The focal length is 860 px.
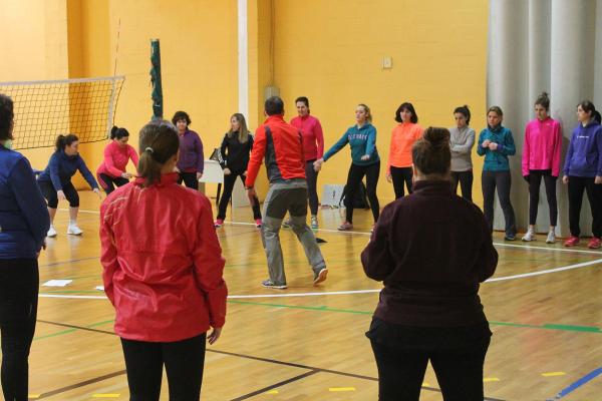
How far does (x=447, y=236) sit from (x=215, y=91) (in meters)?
14.7

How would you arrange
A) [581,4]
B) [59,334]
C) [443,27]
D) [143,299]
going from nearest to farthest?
1. [143,299]
2. [59,334]
3. [581,4]
4. [443,27]

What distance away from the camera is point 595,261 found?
9594mm

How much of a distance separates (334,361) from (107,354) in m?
1.57

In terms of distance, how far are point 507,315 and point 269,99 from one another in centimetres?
297

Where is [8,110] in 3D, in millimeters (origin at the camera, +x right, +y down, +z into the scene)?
(-1417, -435, 4168)

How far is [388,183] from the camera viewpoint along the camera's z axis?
15195 millimetres

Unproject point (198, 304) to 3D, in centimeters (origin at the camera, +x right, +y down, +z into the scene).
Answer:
(-40, 41, 338)

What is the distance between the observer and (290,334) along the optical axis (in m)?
6.44

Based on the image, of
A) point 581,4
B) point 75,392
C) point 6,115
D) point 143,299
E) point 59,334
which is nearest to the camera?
point 143,299

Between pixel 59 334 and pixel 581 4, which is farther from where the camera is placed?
pixel 581 4

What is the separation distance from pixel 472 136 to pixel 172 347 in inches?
352

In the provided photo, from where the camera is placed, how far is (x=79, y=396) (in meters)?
4.98

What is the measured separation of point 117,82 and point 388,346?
1690cm

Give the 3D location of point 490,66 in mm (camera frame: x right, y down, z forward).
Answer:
(2665, -1887, 12125)

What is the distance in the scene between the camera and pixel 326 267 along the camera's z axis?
29.8 ft

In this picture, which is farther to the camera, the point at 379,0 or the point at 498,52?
the point at 379,0

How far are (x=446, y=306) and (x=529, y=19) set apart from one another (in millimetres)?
9326

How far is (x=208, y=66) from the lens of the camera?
1759 centimetres

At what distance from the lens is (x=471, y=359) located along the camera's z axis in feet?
10.5

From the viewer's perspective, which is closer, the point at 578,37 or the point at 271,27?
the point at 578,37

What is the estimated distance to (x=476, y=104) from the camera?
46.3 ft

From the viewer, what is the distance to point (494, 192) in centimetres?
1162
